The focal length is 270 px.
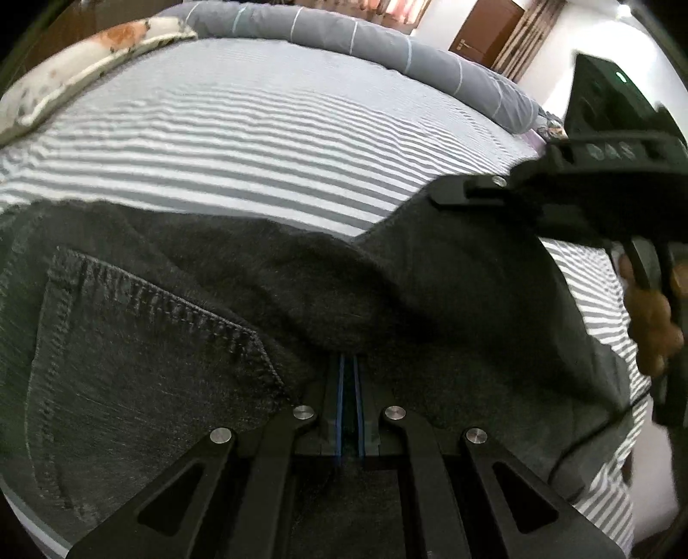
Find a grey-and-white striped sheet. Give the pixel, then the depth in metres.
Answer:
(258, 128), 0.191 metres

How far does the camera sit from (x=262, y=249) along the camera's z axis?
0.394 ft

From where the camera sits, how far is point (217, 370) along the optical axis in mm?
95

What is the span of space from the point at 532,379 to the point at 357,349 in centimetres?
11.9

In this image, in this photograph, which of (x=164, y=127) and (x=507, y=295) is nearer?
(x=507, y=295)

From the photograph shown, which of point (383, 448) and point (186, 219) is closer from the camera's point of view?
point (383, 448)

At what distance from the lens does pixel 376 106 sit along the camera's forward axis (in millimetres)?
313

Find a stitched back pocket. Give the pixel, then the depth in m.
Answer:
(142, 343), 0.085 m

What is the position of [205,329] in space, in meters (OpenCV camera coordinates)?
(-0.057, 0.016, 0.097)

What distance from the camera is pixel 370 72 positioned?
46.4 cm

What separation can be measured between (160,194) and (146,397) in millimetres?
119

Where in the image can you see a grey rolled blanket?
(367,35)

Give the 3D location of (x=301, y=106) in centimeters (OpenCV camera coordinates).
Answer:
(-4.8, -20.5, 24.0)

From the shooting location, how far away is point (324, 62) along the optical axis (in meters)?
0.413

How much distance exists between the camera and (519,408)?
0.403 ft

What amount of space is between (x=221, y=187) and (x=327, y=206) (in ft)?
0.228

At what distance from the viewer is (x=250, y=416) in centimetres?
9.5

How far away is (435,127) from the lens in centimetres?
35.2

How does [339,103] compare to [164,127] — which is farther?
[339,103]

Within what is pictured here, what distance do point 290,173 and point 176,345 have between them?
13.4 cm
